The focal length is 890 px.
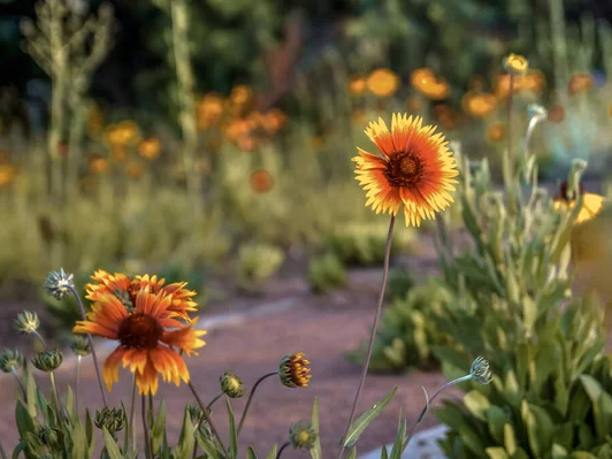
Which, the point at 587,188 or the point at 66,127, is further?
the point at 66,127

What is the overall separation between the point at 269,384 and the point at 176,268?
4.89ft

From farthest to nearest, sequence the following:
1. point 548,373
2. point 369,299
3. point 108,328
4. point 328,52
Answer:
point 328,52 > point 369,299 > point 548,373 > point 108,328

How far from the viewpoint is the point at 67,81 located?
5769mm

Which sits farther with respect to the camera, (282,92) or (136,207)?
(282,92)

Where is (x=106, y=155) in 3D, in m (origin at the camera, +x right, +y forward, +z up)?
(-2.00, 8.91, 0.74)

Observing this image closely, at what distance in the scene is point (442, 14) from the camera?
12.2 m

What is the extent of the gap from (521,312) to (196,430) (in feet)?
4.54

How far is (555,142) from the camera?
8.59 m

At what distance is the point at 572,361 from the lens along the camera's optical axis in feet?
8.92

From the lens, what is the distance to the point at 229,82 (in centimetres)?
1171

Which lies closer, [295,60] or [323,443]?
[323,443]

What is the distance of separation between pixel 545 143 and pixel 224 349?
20.5ft

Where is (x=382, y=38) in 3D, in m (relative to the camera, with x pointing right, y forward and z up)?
(0.99, 11.45, 2.47)

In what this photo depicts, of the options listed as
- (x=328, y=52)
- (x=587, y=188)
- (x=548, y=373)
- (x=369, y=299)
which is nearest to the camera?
(x=548, y=373)

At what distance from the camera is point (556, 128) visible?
9549 millimetres

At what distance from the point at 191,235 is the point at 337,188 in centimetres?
189

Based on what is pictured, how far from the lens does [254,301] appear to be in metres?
5.98

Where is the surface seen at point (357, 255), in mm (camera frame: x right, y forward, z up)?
(377, 6534, -195)

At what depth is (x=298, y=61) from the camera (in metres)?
11.7

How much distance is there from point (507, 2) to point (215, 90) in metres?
4.93

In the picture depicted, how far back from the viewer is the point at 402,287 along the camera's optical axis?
510 cm

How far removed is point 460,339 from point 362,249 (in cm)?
351
